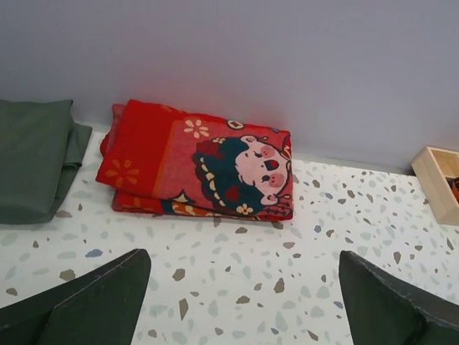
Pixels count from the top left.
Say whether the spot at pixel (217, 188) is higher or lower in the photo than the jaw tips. higher
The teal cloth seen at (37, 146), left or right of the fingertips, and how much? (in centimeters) 29.4 centimeters to the left
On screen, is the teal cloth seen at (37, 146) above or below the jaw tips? above
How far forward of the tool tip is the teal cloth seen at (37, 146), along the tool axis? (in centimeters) around 27.1 centimeters
